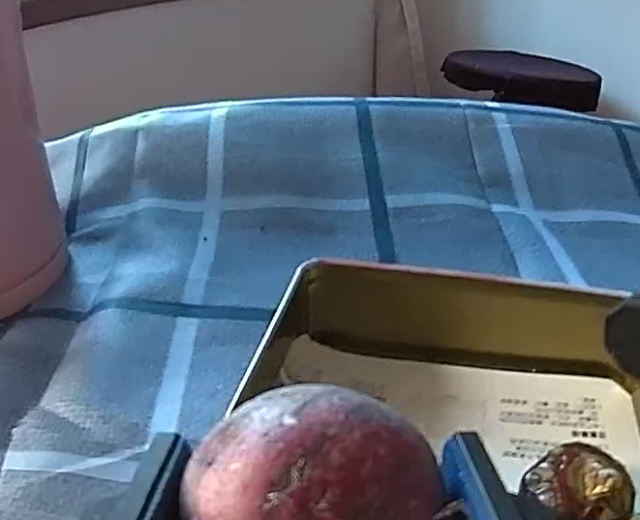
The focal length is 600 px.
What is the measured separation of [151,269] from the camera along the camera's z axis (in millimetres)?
317

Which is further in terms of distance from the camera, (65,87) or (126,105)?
(126,105)

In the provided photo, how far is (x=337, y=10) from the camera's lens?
79.85 inches

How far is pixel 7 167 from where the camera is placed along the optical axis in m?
0.28

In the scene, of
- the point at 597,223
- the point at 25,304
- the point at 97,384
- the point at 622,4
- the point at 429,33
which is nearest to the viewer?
the point at 97,384

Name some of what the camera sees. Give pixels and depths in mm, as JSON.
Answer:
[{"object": "whole dark-red fruit", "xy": [309, 509], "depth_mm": 84}, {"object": "desk", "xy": [236, 214], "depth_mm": 362}, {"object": "metal tray", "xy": [469, 301], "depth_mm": 238}]

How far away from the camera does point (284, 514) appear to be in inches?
3.28

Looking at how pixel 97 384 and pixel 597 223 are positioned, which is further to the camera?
pixel 597 223

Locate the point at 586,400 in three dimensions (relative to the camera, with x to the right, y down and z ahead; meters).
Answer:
(0.113, 0.058, 0.228)

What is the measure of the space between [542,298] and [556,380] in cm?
3.9

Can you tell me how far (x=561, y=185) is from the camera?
385 mm

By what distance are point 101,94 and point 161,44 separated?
22.3cm

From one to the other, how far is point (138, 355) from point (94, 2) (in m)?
1.12

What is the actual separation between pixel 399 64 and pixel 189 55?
1.16 metres

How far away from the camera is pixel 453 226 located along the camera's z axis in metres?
0.35

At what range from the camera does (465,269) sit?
12.80 inches

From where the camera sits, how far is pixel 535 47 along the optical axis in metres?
2.31

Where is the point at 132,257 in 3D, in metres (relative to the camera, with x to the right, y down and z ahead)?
(-0.109, -0.002, 0.332)
